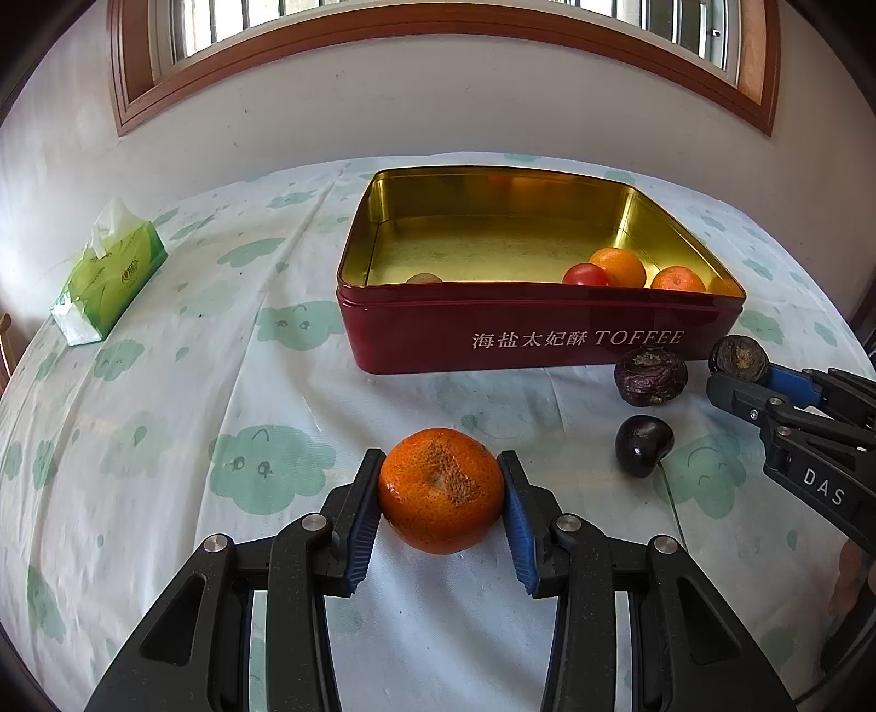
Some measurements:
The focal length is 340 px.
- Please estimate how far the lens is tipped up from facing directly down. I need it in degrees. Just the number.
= 42
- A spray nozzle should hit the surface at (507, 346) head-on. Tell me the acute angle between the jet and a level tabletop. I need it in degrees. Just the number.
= 1
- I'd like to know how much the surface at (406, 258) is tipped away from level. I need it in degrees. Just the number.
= 1
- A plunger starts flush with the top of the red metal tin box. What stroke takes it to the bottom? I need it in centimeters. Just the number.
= 4.8
